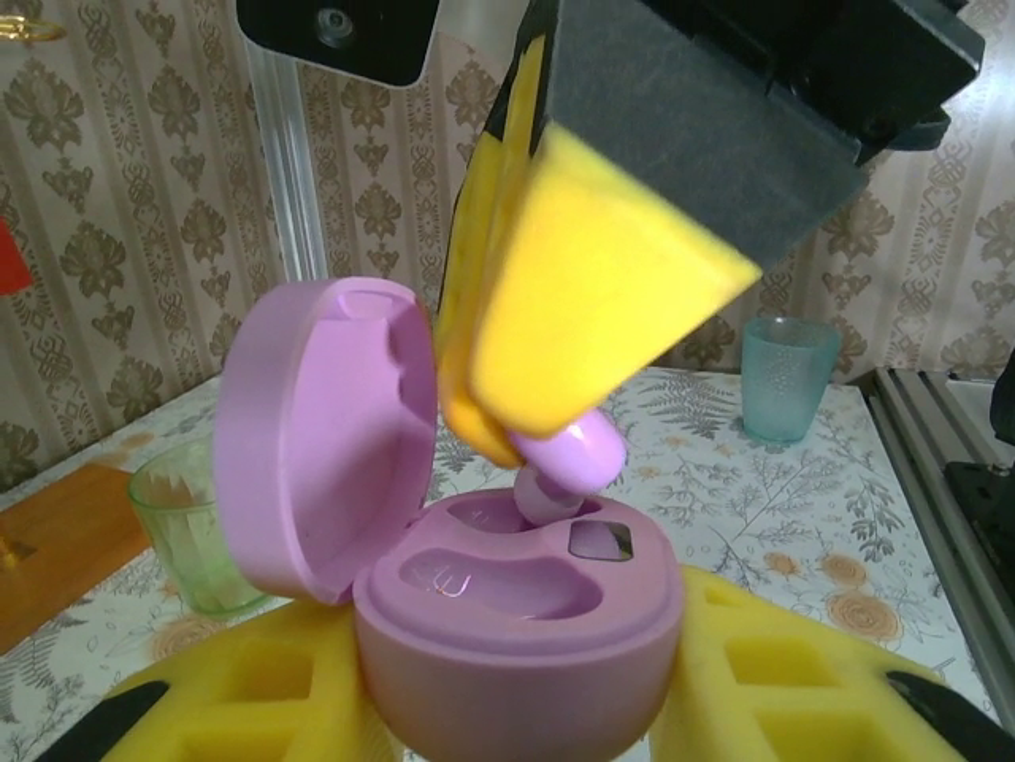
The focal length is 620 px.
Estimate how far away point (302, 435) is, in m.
0.076
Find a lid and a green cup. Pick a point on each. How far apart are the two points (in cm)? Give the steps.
Lid: at (325, 419), depth ~ 8.2 cm
Green cup: at (170, 488), depth ~ 38.1 cm
Offset in the image plane ~ 19.8 cm
Depth offset = 38.1 - 8.2 = 29.9 cm
Distance = sqrt(offset in the image plane**2 + depth offset**2) = sqrt(19.8**2 + 29.9**2) = 35.9 cm
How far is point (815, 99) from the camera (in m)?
0.105
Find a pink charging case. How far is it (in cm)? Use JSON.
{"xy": [519, 642], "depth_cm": 5.8}
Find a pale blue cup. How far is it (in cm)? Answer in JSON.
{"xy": [790, 353], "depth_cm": 49.9}
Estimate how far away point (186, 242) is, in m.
0.686
